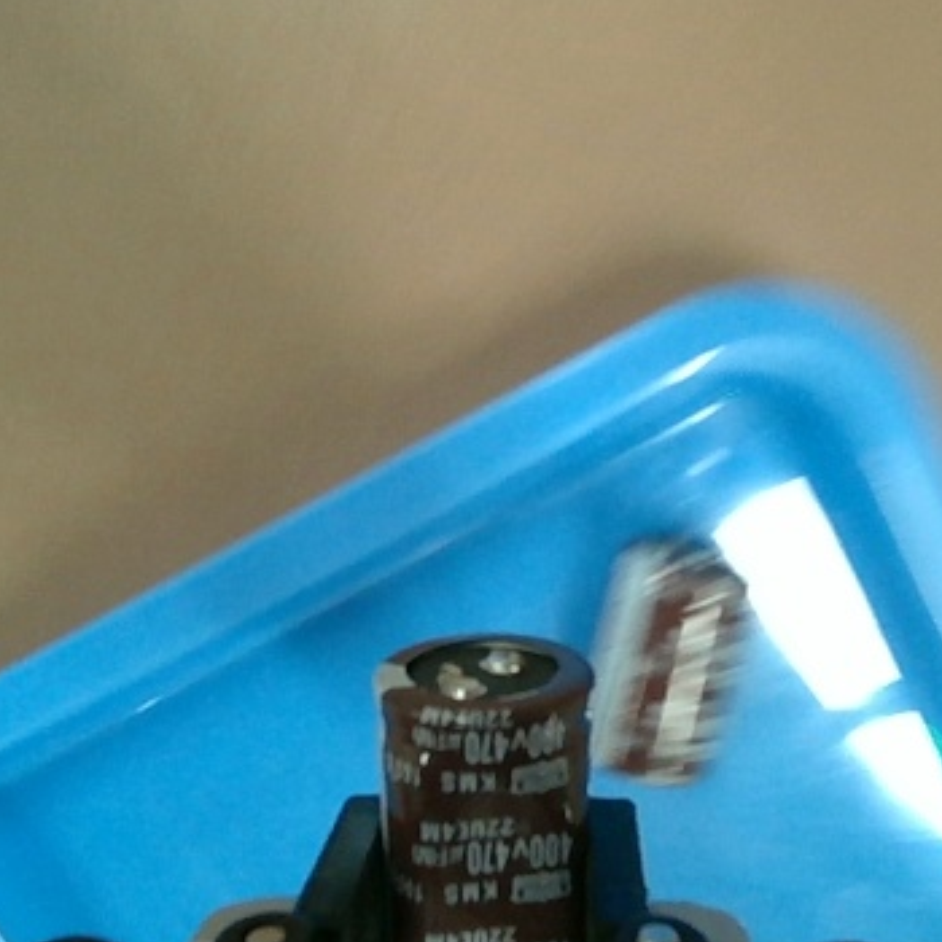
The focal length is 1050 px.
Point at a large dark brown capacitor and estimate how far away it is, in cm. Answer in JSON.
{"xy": [485, 765], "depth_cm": 12.8}
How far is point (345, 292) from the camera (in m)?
0.219
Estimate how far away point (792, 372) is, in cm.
19.8
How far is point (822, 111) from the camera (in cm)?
21.5
